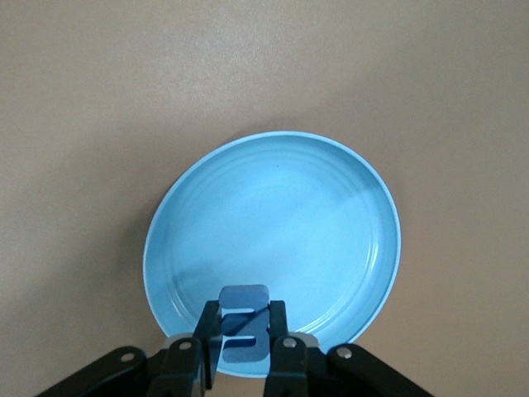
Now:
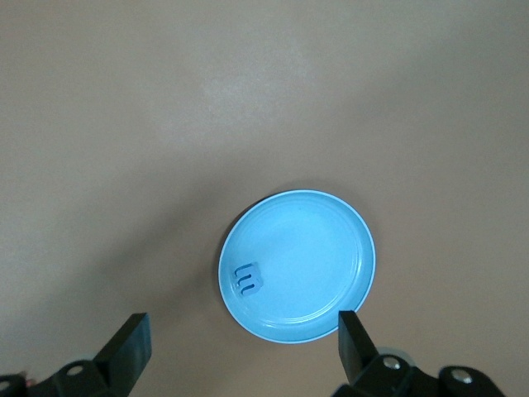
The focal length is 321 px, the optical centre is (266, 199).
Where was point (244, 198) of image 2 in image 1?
[182, 152]
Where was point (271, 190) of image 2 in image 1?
[228, 137]
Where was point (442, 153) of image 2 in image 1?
[498, 68]
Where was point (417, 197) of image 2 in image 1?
[459, 140]
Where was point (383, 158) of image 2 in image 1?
[409, 78]
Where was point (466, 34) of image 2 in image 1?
out of view
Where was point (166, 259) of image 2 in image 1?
[59, 261]
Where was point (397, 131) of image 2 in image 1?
[429, 32]
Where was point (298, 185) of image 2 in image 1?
[273, 127]
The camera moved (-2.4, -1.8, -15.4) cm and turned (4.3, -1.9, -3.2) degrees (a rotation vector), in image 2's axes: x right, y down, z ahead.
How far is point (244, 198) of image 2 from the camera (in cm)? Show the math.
Match in image 1: (182, 152)
Lens distortion: small
Without the rotation = (182, 152) rotated by (-4.3, 1.9, 3.2) degrees = (196, 172)
Shift in x = 196 − 244 = -48 px
Pixels from centre = 196 − 266 = -70 px
Depth = (focal length × move right − pixels from centre × move ahead) ÷ shift = (321 × (-2.4) − (-70) × (-15.4)) ÷ (-48) = (-770.4 − 1078) ÷ (-48) = -1848.4 ÷ (-48) = 38.5 cm
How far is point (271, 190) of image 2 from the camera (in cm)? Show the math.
Match in image 1: (228, 137)
Lens distortion: small
Without the rotation = (228, 137) rotated by (-4.3, 1.9, 3.2) degrees = (242, 160)
Shift in y = 160 − 190 = -30 px
Pixels from centre = 160 − 199 = -39 px
Depth = (focal length × move down − pixels from centre × move ahead) ÷ shift = (321 × (-1.8) − (-39) × (-15.4)) ÷ (-30) = (-577.8 − 600.6) ÷ (-30) = -1178.4 ÷ (-30) = 39.3 cm
